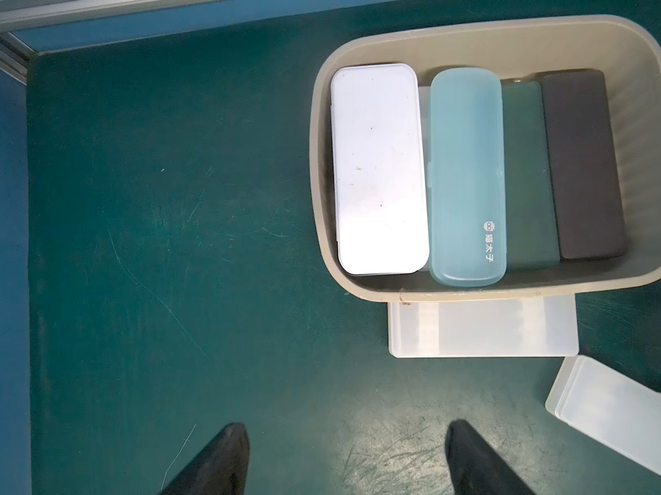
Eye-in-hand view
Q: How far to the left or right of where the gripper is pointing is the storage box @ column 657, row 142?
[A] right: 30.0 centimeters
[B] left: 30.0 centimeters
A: A
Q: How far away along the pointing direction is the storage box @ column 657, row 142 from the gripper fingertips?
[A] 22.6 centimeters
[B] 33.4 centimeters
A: A
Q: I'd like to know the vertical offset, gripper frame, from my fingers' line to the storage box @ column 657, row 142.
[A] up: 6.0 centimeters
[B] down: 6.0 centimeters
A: A
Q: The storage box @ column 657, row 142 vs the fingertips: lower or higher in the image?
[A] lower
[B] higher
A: B
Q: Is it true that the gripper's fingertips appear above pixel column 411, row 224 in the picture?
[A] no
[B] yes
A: A
